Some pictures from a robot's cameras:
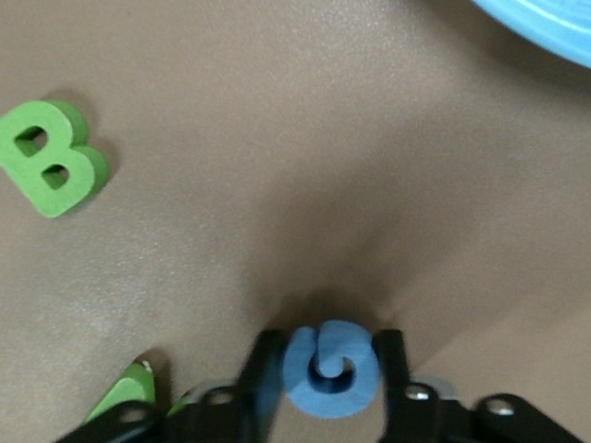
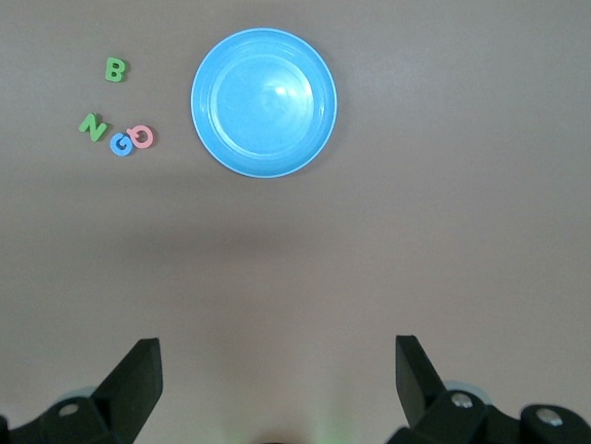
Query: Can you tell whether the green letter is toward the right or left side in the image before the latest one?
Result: left
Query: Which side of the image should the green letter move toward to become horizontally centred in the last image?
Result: right
